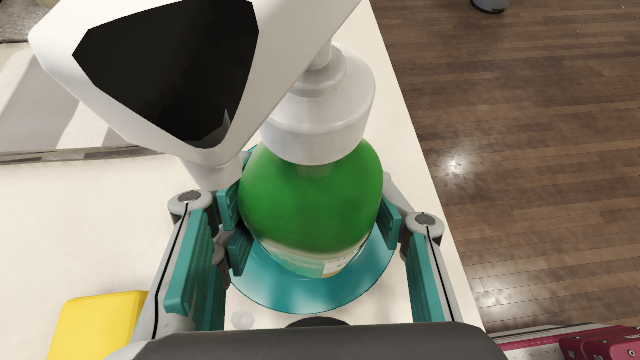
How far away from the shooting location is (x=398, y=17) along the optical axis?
1942 mm

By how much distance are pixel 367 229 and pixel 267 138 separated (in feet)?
0.182

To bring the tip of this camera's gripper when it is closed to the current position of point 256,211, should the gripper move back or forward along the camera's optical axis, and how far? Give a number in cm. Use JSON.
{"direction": "back", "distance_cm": 4.2}

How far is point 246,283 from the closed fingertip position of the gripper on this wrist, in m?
0.133

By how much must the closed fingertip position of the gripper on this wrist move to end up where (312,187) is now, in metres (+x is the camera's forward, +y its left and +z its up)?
(-0.054, -0.002, 0.008)

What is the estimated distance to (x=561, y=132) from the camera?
1.485 metres

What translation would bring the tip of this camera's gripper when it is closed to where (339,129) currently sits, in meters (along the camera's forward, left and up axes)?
(-0.079, -0.008, 0.021)

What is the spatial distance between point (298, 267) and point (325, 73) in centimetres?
11.2

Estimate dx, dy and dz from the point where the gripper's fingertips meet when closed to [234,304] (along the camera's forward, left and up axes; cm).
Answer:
(9.5, 7.5, -10.5)

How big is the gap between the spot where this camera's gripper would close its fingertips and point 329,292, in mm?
124

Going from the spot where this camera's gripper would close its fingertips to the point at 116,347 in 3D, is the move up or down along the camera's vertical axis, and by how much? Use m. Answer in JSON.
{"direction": "down", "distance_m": 0.116}

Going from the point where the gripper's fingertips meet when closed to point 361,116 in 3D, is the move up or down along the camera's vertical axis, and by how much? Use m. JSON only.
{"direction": "up", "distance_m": 0.024}

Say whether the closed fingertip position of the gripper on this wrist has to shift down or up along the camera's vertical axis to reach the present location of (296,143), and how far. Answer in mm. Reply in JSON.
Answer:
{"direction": "up", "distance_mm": 19}

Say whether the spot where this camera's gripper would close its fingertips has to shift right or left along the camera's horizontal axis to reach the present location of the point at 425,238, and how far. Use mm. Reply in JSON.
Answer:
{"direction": "right", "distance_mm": 43}

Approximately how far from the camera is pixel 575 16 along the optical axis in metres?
2.015

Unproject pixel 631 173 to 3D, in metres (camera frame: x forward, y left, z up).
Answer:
(1.373, -1.739, 0.036)

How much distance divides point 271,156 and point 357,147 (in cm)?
3.0

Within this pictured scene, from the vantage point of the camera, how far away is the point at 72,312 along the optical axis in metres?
0.195

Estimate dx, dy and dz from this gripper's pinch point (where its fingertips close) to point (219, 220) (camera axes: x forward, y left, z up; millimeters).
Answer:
(-28, 39, -7)

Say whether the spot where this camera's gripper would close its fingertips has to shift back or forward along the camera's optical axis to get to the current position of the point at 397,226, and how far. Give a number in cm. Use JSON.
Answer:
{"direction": "back", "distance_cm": 2.9}
